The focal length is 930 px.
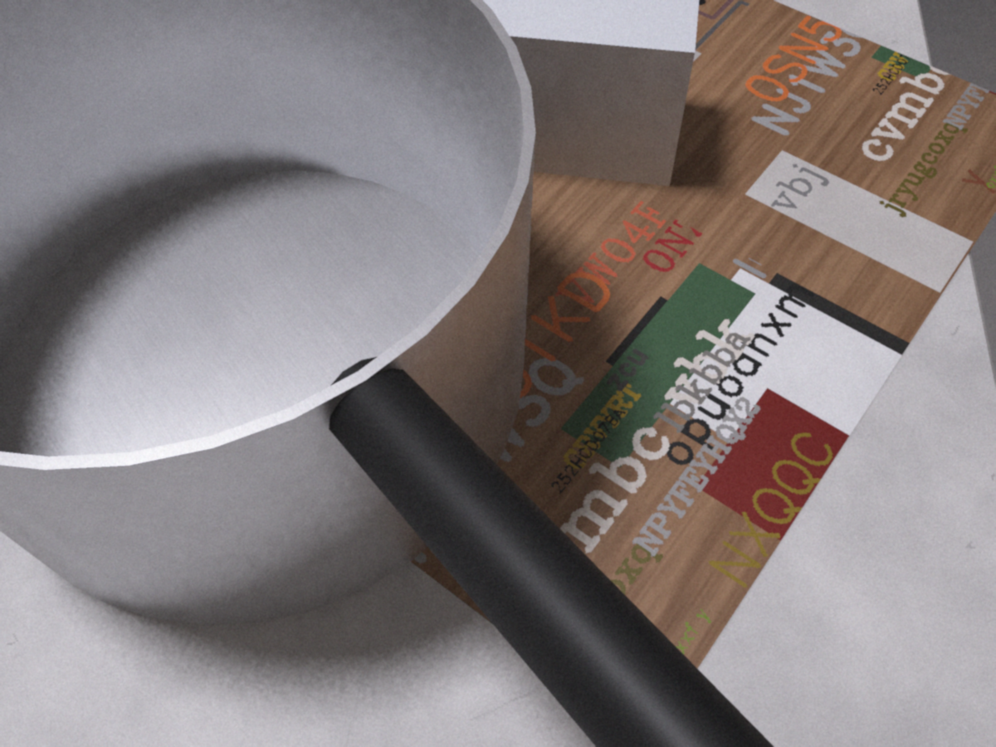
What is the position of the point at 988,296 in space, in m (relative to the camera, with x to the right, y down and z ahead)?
(0.654, -0.102, 1.245)

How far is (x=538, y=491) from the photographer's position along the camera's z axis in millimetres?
314

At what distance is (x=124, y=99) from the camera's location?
0.343 meters

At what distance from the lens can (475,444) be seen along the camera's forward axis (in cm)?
19.5

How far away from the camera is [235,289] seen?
0.358 metres

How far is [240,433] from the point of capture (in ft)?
0.647

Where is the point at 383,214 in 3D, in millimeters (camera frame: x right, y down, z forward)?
(-46, -64, 377)

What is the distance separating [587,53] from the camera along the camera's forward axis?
0.338 meters

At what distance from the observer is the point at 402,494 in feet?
0.620

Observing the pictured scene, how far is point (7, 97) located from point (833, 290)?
30.2 centimetres

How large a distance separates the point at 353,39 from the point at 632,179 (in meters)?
0.127

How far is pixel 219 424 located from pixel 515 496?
176mm

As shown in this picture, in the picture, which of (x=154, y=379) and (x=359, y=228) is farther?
(x=359, y=228)

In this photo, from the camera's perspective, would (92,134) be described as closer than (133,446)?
No

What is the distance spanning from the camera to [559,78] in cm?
34.9

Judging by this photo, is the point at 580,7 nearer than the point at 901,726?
No

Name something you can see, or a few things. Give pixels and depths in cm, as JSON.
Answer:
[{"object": "block", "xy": [605, 82], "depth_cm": 34.8}]

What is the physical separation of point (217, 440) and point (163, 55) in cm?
20.0
